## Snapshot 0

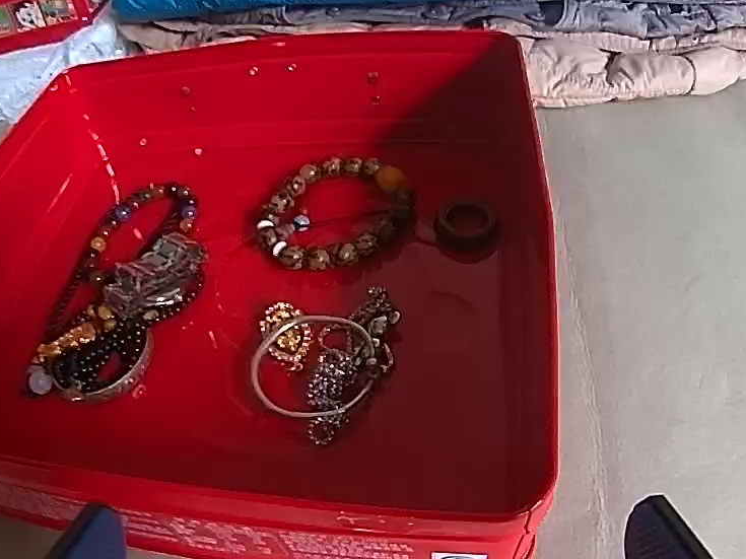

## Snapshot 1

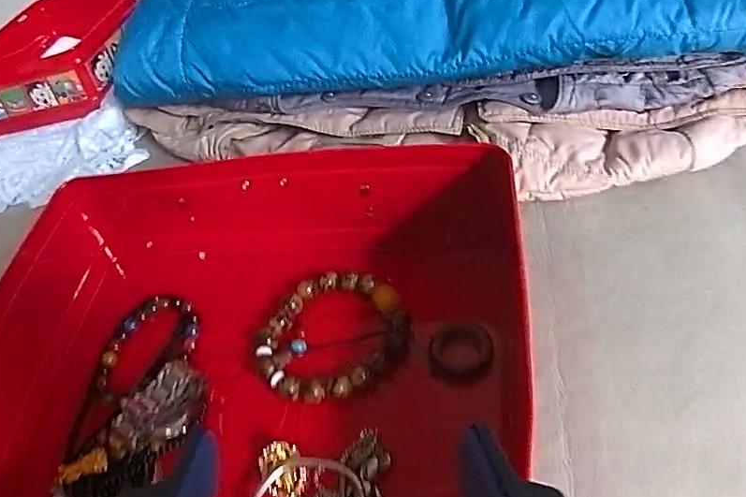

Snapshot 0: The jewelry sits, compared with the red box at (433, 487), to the left in the photo.
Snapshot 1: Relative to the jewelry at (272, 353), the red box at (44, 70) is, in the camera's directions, 22.1cm left, 21.8cm up and 15.1cm forward.
